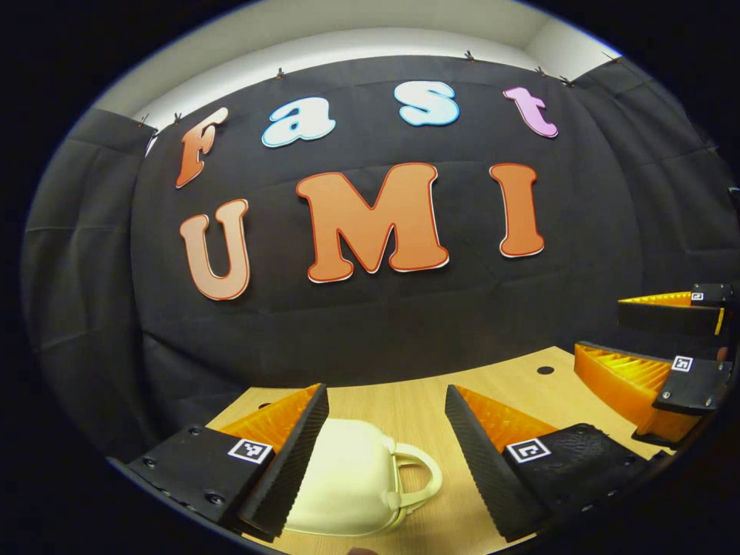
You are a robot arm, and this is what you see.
<question>What's the depth to the spot at (422,179)? Answer in millimeters. No need to be exact. Format: JSON</question>
<answer>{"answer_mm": 673}</answer>
<question>What's the depth to the spot at (242,311)? Answer in millimeters. No need to be exact. Format: JSON</question>
<answer>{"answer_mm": 741}</answer>
<question>What's the depth to the wooden counter @ (403,401)? Answer in millimeters. No need to be exact. Format: JSON</question>
<answer>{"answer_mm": 654}</answer>
<question>What's the depth to the spot at (376,119)? Answer in millimeters. No need to be exact. Format: JSON</question>
<answer>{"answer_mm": 669}</answer>
